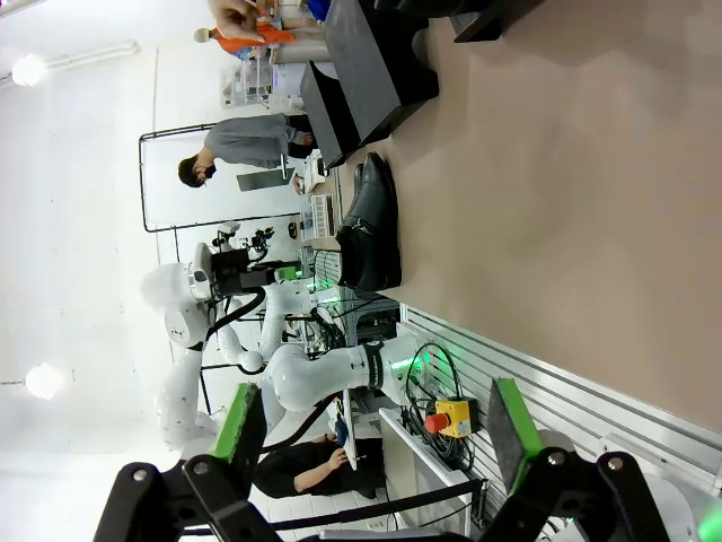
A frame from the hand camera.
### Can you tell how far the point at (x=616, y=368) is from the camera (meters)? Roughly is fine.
0.28 m

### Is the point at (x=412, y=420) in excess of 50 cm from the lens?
yep

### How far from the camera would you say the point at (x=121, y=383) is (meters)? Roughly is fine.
4.49 m

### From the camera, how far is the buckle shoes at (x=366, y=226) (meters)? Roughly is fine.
0.76 m

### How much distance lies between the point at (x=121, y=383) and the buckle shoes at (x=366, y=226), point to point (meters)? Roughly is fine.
5.05 m

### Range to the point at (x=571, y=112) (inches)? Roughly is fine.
12 in

